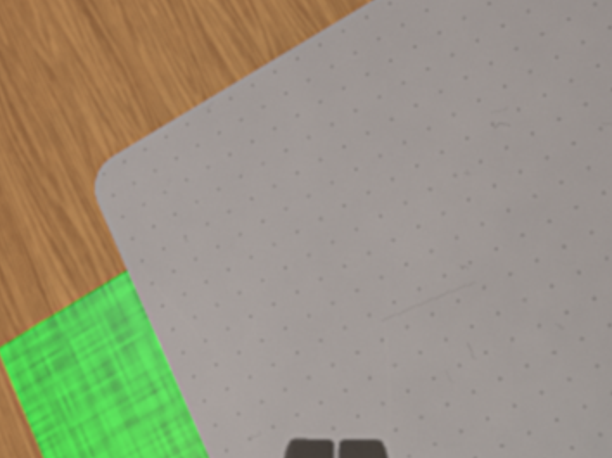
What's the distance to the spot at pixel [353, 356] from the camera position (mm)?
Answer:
262mm
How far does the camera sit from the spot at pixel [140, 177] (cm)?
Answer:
30.8cm
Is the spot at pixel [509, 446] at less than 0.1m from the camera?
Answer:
No
